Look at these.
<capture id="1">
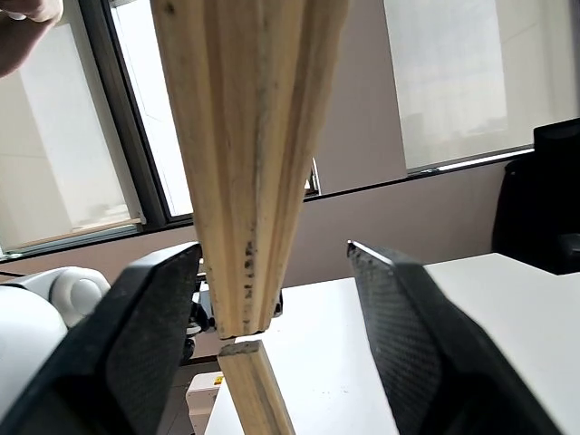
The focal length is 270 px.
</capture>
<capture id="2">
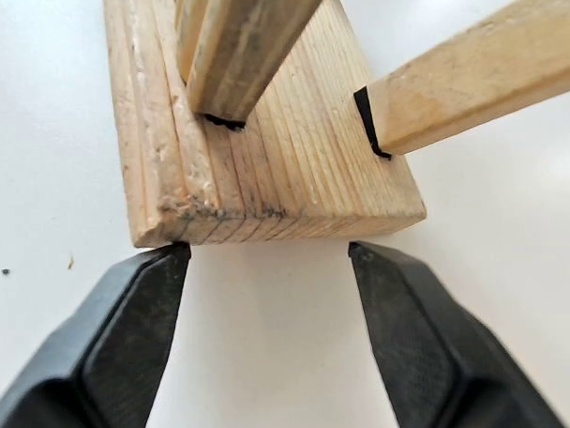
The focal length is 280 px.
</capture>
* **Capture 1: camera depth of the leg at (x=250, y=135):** 7.4cm
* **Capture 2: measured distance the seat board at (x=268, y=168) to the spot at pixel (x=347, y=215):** 3.8cm
